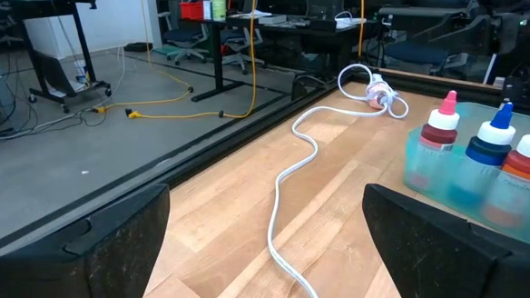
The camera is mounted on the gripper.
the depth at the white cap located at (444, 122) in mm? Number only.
317
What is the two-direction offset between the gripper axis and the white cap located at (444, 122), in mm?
209 to the right, 26 down
